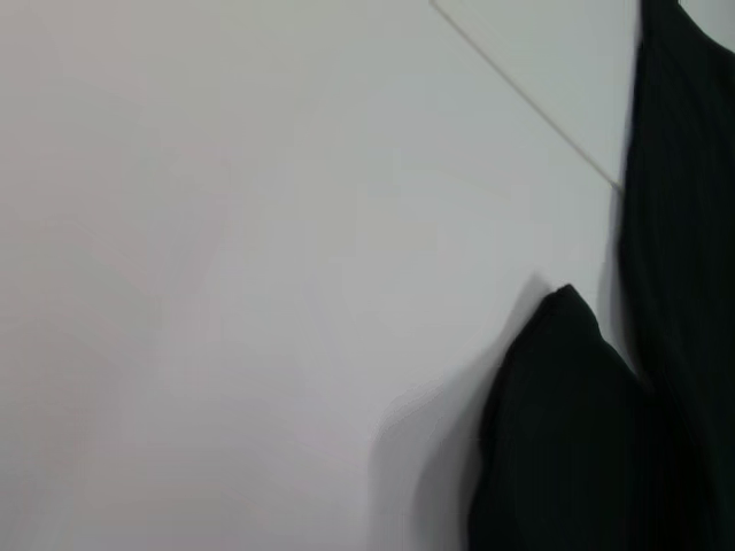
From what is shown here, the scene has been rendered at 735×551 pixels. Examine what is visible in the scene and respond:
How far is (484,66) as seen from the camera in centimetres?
34.2

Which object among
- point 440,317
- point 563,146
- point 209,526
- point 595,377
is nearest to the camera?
point 209,526

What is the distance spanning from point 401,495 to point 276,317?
0.206 ft

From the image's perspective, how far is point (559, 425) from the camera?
0.855 feet

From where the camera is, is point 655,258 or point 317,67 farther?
point 655,258

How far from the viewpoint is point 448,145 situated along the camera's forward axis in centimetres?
29.5

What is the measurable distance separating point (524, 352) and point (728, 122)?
35.7cm

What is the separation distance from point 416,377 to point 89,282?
105 mm

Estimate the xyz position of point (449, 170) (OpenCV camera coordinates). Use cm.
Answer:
(3.7, -4.5, 28.8)

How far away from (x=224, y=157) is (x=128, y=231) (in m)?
0.044

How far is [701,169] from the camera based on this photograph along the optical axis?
17.64 inches

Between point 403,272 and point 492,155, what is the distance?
0.318 feet

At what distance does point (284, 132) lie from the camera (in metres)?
0.236

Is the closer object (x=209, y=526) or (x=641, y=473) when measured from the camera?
(x=209, y=526)

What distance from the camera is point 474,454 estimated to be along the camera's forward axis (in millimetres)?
228

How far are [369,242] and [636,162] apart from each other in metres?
0.230

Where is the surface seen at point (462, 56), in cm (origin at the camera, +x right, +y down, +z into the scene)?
(4.9, -10.6, 33.3)

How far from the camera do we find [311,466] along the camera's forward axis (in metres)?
0.188

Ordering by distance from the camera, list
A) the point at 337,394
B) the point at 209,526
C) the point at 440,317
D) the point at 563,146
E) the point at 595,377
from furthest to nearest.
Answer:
the point at 563,146
the point at 595,377
the point at 440,317
the point at 337,394
the point at 209,526

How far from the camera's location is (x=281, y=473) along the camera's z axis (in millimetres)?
182

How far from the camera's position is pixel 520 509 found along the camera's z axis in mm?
229

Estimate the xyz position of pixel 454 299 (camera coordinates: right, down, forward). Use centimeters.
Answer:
(3.4, 0.7, 25.4)
